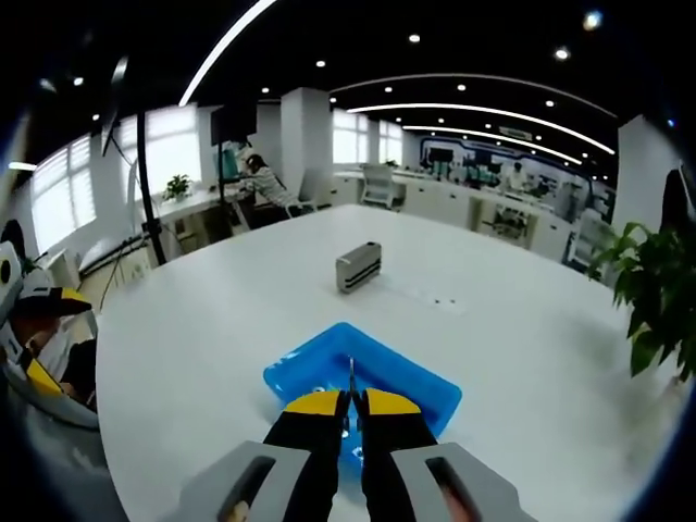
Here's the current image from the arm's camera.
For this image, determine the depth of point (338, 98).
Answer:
408.0 cm
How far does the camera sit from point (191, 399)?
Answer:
20.8 cm
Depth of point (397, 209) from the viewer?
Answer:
284.8 cm
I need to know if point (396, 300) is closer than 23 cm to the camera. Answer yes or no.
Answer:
no
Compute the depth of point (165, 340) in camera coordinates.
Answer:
28.6 cm
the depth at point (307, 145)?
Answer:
357.7 cm
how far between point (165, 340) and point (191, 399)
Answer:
14.5 cm
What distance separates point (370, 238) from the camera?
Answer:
69.3 cm
